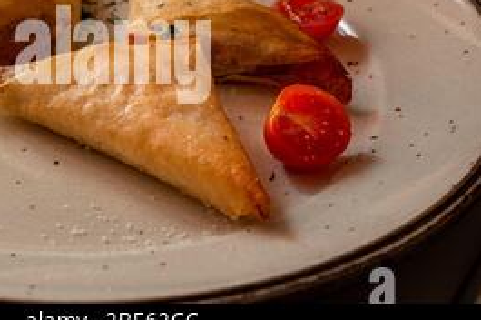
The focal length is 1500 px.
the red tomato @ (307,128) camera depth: 19 in
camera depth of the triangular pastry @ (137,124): 19 in
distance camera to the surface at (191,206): 18 in
